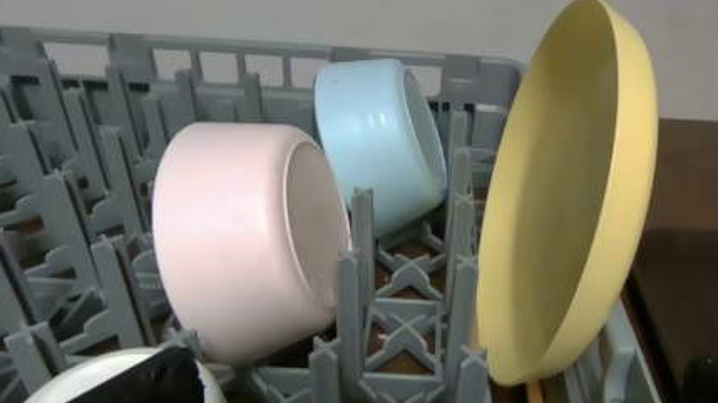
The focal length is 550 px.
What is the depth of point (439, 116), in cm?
48.3
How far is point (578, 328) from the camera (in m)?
0.19
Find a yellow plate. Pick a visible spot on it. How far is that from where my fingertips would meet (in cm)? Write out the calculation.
Where the fingertips would meet: pixel (431, 380), depth ≈ 9.5 cm
Yellow plate: pixel (574, 163), depth ≈ 28.1 cm
Ahead = object depth - fingertip depth = 28.1 - 9.5 = 18.6 cm
Right of the fingertips ≈ 7.2 cm
Down from the fingertips ≈ -4.7 cm
Straight-line distance = √(ahead² + right² + down²) = √(18.6² + 7.2² + (-4.7)²) = 20.5 cm
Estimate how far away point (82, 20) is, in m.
0.57
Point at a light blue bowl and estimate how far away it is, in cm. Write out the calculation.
Location: (374, 114)
Opposite edges: (348, 63), (415, 218)
Size in the image = √((415 - 348)² + (218 - 63)²) = 169 px
True size ≈ 10.3 cm
Depth = focal length · true size / size in the image = 550 · 10.3 / 169 = 33.5 cm
